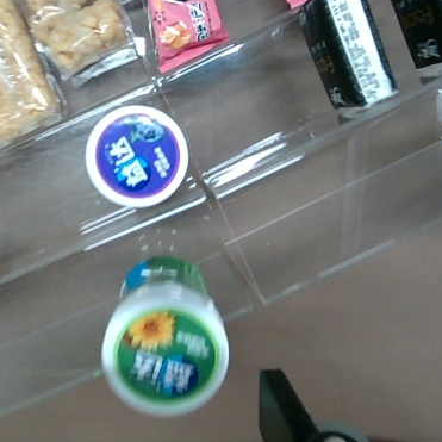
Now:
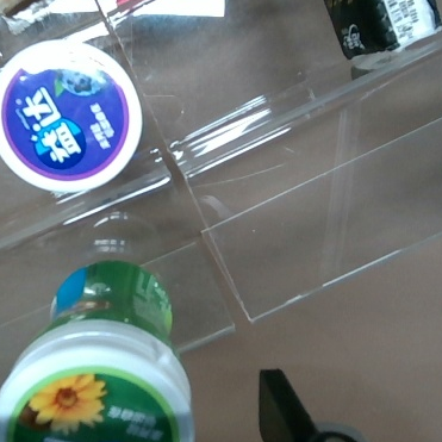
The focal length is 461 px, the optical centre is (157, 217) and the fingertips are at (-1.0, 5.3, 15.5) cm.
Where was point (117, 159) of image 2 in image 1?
[171, 183]
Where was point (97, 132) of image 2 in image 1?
[158, 166]
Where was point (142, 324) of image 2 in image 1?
[194, 287]
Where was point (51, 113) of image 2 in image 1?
[128, 153]
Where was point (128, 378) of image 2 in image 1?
[188, 314]
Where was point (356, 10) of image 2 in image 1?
[337, 77]
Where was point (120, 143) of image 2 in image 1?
[174, 173]
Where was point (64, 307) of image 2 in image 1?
[136, 285]
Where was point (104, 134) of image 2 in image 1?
[163, 167]
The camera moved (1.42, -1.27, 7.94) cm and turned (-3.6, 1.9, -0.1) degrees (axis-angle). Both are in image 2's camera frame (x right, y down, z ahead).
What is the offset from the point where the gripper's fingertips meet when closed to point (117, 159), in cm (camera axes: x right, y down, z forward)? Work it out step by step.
Match in image 1: (171, 183)
Lens distortion: small
Corrected for the turn = (171, 183) rotated by (3.6, -1.9, 0.1) degrees = (156, 154)
Shift in x = 156 - 117 = 39 px
Pixels from centre = 156 - 157 = -1 px
Depth = (focal length · move right - pixels from centre · move ahead) / shift = (461 · 1.42 - (-1) · 7.94) / 39 = (654.62 - (-7.94)) / 39 = 662.56 / 39 = 17.0 cm
Right of the camera = (x - centre x) · depth / focal length = (117 - 157) · 17.0 / 461 = -1.5 cm
Down from the camera = (y - centre y) · depth / focal length = (159 - 217) · 17.0 / 461 = -2.1 cm
From the fingertips = (right, down, depth) - fingertips = (-1.5, -2.1, 17.0) - (-1.0, 5.3, 15.5) = (-0.5, -7.4, 1.5) cm
If I closed now, would that point be between the fingertips? no
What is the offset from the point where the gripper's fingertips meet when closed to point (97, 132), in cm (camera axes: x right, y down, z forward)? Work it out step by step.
Match in image 1: (158, 166)
Lens distortion: small
Corrected for the turn = (158, 166) rotated by (3.6, -1.9, 0.1) degrees = (143, 136)
Shift in x = 143 - 97 = 46 px
Pixels from centre = 143 - 157 = -14 px
Depth = (focal length · move right - pixels from centre · move ahead) / shift = (461 · 1.42 - (-14) · 7.94) / 46 = (654.62 - (-111.16)) / 46 = 765.78 / 46 = 16.6 cm
Right of the camera = (x - centre x) · depth / focal length = (97 - 157) · 16.6 / 461 = -2.2 cm
Down from the camera = (y - centre y) · depth / focal length = (132 - 217) · 16.6 / 461 = -3.1 cm
From the fingertips = (right, down, depth) - fingertips = (-2.2, -3.1, 16.6) - (-1.0, 5.3, 15.5) = (-1.2, -8.4, 1.1) cm
If I closed now, would that point be between the fingertips? no
